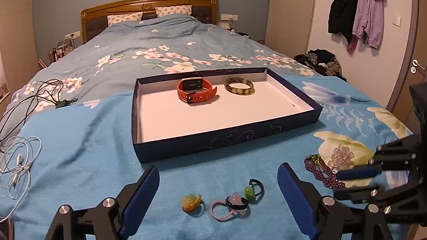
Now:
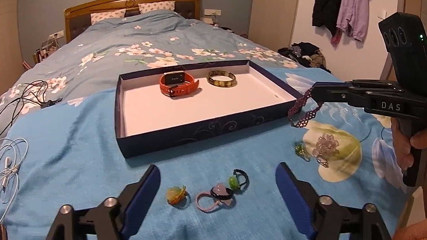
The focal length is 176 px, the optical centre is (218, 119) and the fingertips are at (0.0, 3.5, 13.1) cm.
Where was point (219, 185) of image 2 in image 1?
[234, 194]
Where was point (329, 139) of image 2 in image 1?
[344, 151]
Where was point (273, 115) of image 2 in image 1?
[290, 125]
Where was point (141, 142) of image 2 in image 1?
[157, 148]
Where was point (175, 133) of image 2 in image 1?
[193, 140]
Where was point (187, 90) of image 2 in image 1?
[204, 96]
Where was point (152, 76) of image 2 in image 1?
[170, 82]
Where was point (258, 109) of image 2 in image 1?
[276, 119]
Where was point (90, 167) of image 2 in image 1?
[105, 170]
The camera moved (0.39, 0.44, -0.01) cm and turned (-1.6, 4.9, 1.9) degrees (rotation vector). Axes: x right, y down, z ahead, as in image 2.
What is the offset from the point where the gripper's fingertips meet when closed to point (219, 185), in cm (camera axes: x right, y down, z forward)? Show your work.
Same point in image 1: (234, 194)
Lens distortion: small
With the camera's turn undone = (234, 194) rotated by (1.6, -4.9, -1.9) degrees = (221, 188)
Disparity in y = 188 - 185 = 3 px, too small to triangulate
Estimated depth: about 15.9 cm
Right of the camera: about 0.1 cm
Down from the camera: about 6.3 cm
From the fingertips = (right, down, depth) - fingertips = (0.1, 6.3, 15.9) - (0.0, 3.5, 13.1) = (0.1, 2.8, 2.8) cm
Between the fingers? no
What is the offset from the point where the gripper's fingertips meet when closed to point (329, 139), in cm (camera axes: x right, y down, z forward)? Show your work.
Same point in image 1: (344, 151)
Lens distortion: too large to triangulate
Estimated depth: about 22.9 cm
Right of the camera: about 17.1 cm
Down from the camera: about 3.1 cm
From the fingertips = (right, down, depth) - fingertips = (17.1, 3.1, 22.9) - (0.0, 3.5, 13.1) = (17.1, -0.4, 9.8) cm
Between the fingers? no
